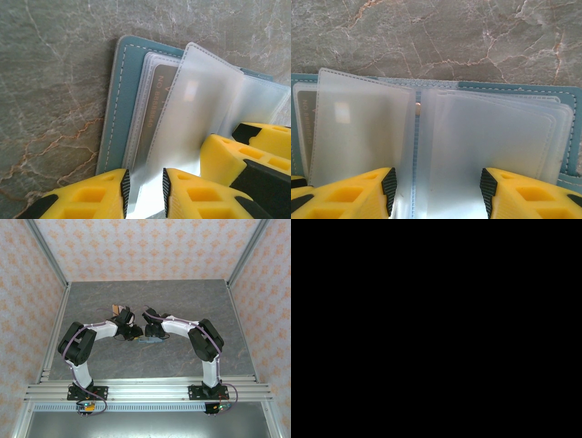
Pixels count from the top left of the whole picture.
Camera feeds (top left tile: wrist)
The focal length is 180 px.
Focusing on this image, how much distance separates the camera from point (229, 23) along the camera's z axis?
11.2cm

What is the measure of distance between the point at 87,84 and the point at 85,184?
0.132 ft

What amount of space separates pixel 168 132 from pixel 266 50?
12.2cm

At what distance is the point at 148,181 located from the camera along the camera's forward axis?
4.22 inches

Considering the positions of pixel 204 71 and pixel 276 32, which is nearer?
pixel 204 71

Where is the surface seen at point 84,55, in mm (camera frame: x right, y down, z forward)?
(-22, -21, 68)

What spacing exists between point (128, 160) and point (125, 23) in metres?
0.066

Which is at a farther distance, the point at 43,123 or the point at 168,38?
the point at 168,38

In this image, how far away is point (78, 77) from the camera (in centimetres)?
7.0

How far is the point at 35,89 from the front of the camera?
0.205ft

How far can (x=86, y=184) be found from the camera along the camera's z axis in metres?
0.071

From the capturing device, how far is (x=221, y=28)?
10.9 centimetres

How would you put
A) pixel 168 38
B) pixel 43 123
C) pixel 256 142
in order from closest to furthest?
pixel 43 123
pixel 168 38
pixel 256 142

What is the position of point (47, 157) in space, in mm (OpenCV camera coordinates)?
(-39, 19, 72)

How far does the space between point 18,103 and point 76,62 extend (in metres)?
0.024

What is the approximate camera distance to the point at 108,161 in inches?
3.47

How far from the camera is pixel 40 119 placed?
6.6 cm
